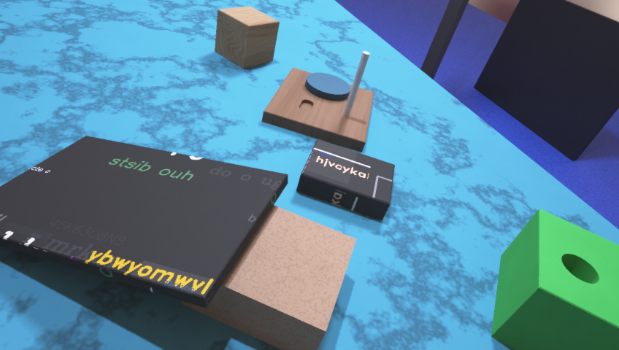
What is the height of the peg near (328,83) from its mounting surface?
About 0.006 metres.

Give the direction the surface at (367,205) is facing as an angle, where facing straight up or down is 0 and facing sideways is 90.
About 90 deg.

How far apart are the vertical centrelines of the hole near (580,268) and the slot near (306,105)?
About 0.209 metres.

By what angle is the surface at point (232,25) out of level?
About 90 deg.

